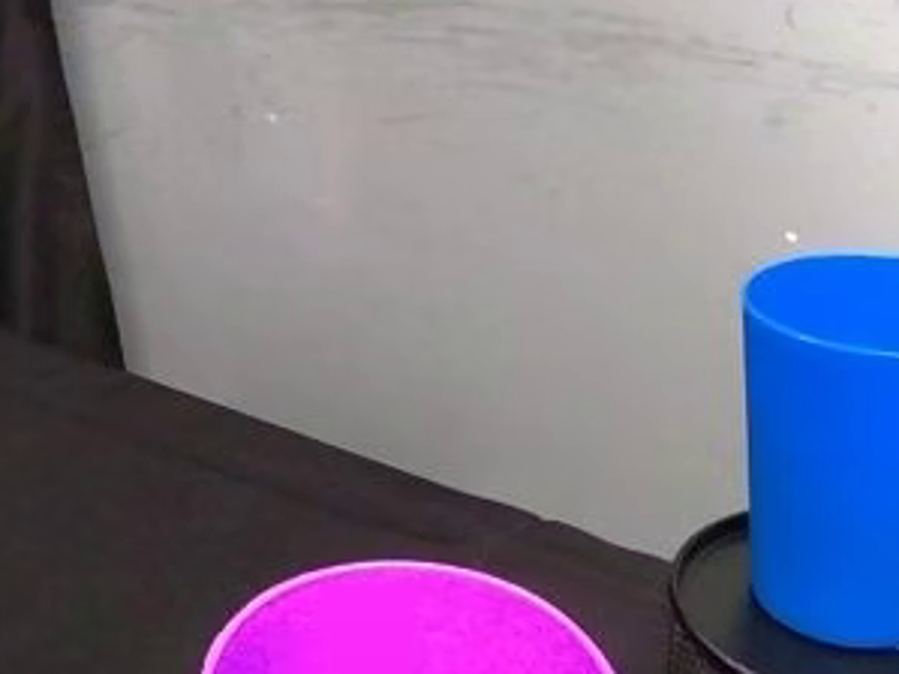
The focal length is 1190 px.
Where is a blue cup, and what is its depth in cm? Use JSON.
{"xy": [882, 359], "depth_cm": 24.4}
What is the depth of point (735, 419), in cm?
77.0
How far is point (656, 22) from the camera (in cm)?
70.7
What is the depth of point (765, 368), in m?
0.268
